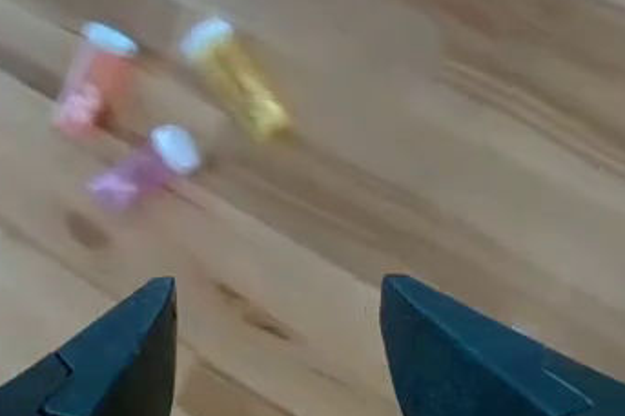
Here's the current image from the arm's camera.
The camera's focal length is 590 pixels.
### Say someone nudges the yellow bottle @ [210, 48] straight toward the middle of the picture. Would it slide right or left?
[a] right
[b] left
[a]

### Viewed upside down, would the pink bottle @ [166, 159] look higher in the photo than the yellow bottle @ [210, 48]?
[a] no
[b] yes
[b]

